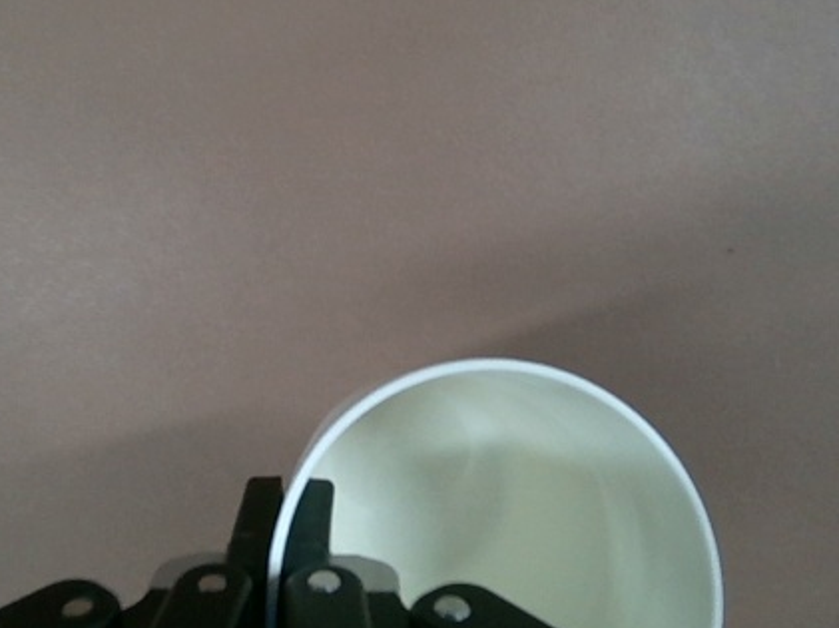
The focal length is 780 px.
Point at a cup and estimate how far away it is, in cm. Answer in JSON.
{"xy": [503, 475], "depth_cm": 20.3}
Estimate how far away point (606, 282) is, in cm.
30.7
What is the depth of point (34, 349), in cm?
30.4
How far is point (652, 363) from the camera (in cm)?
30.7
